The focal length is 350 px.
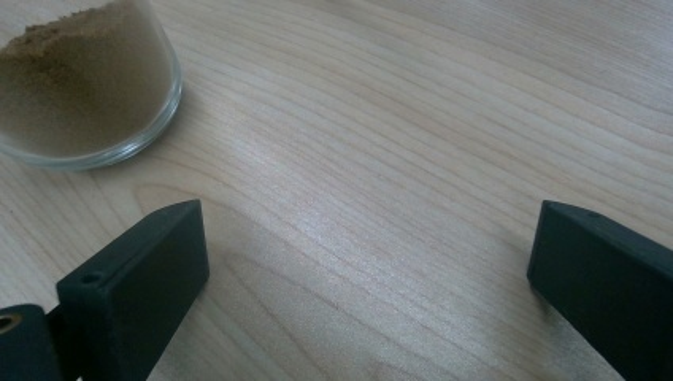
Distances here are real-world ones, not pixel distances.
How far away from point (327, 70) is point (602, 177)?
8.9cm

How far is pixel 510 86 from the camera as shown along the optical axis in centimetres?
11.3

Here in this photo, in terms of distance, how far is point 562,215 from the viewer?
2.62 inches

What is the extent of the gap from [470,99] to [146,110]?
0.10 metres

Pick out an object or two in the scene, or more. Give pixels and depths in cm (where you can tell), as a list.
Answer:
- glass jar (78, 88)
- worktop (413, 159): 10.0 cm

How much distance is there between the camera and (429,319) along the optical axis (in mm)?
80

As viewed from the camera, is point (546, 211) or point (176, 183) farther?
point (176, 183)

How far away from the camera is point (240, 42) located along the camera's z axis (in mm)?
124

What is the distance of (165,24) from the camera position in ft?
0.42

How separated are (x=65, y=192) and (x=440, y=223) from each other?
105mm

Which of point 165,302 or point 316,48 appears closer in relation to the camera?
point 165,302

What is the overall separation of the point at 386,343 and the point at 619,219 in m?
0.07

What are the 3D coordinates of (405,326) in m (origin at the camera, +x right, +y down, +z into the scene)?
(0.016, 0.031, 0.079)

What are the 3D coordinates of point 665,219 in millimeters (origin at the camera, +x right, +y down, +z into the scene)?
(88, 8, 91)

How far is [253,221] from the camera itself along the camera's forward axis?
92 mm

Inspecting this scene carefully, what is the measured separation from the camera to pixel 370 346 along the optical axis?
77 millimetres

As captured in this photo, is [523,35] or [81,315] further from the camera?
[523,35]

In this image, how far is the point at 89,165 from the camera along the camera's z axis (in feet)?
0.31
